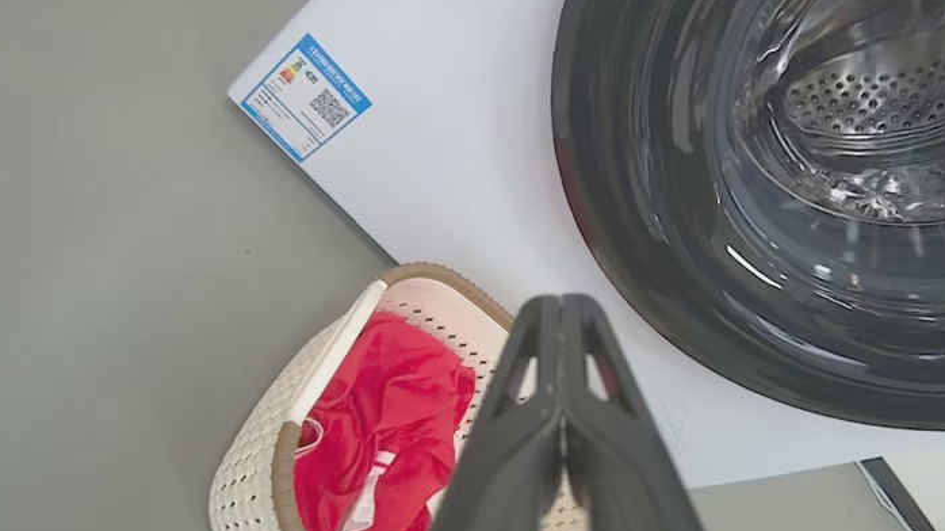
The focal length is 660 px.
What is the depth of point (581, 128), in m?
0.44
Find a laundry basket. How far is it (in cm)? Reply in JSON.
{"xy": [419, 291], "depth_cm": 49.4}
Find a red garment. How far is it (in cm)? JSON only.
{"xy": [394, 400], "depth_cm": 47.7}
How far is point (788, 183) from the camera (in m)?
0.49
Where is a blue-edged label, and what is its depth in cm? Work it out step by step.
Pixel: (305, 102)
Endpoints: (273, 69), (336, 132)
Apparent size = sqrt((336 - 273)^2 + (132 - 69)^2) = 89 px
Actual size ≈ 6.8 cm
Distance from the camera = focal length * actual size / apparent size = 660 * 6.8 / 89 = 50.4 cm
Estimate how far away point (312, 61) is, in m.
0.50
